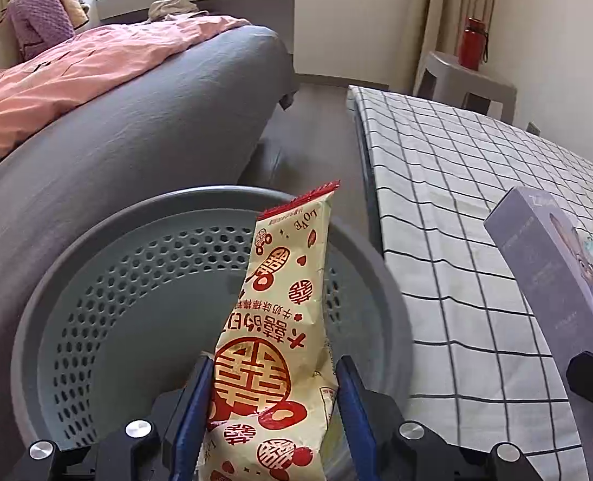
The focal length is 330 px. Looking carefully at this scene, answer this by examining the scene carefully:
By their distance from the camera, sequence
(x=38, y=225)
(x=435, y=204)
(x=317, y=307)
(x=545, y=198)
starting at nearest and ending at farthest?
(x=317, y=307) → (x=545, y=198) → (x=38, y=225) → (x=435, y=204)

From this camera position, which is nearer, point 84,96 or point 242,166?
point 84,96

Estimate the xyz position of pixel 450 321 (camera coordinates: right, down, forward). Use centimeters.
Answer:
(11.1, 5.4, 21.5)

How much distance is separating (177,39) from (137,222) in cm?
57.5

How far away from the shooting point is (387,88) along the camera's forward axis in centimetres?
186.8

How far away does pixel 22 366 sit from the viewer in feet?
0.482

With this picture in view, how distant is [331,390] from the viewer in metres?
0.102

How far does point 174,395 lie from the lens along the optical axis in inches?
3.45

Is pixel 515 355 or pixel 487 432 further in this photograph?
pixel 515 355

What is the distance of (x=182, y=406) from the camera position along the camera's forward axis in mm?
81

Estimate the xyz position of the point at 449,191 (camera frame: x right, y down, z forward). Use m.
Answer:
(0.169, -0.059, 0.341)

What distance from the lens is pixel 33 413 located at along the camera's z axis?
0.131m

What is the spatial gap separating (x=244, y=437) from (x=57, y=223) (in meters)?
0.283

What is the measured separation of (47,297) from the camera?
0.640 feet

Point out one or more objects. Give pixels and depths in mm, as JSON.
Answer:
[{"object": "red bottle", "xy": [473, 44], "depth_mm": 846}, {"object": "grey perforated bin", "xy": [121, 311], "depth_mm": 281}]

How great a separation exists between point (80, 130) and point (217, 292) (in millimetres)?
281

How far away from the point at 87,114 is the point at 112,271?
276 mm

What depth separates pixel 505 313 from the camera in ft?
0.750
